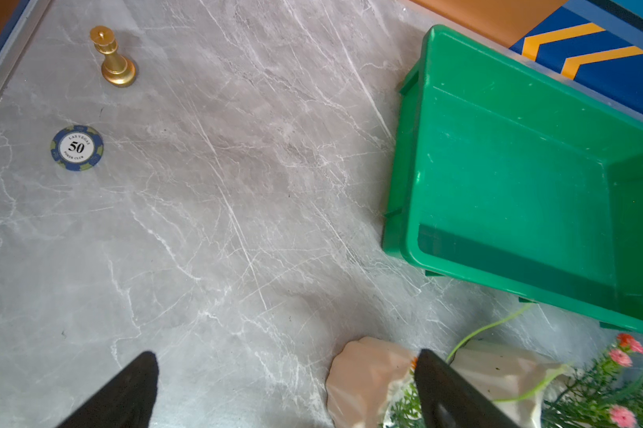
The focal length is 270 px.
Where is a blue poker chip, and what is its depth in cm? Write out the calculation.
Location: (76, 142)
Edges: (77, 125), (77, 170)
Size in pixels = 170 - 125 = 45 px
Real size ≈ 4.0 cm
Distance from the camera = focal length × real size / size in pixels = 270 × 4.0 / 45 = 24.0 cm
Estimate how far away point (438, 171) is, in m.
0.324
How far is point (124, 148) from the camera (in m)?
0.249
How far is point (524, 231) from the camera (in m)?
0.336
